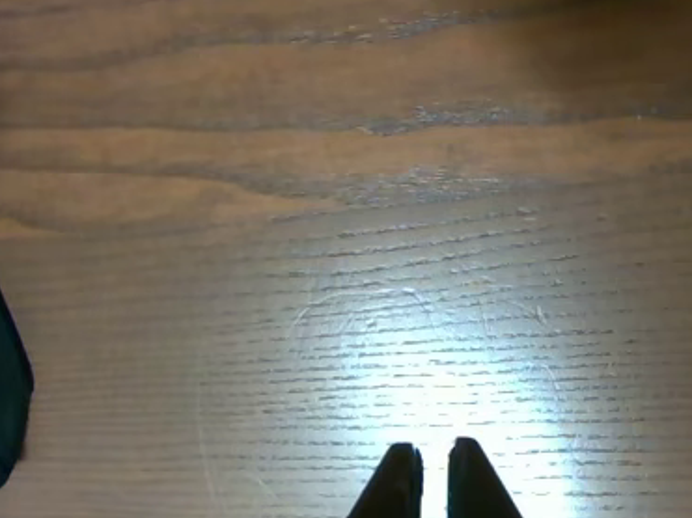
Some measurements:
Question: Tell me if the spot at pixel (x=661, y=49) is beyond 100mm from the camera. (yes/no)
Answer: yes

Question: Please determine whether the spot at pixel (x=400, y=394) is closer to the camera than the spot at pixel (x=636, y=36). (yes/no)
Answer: no

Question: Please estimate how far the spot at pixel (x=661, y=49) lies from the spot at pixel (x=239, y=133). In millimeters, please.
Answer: 123mm

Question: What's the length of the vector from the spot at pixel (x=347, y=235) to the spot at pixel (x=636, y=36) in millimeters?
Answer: 99mm

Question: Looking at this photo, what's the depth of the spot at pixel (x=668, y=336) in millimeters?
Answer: 167mm

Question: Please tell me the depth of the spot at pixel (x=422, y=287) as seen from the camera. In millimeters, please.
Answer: 187mm

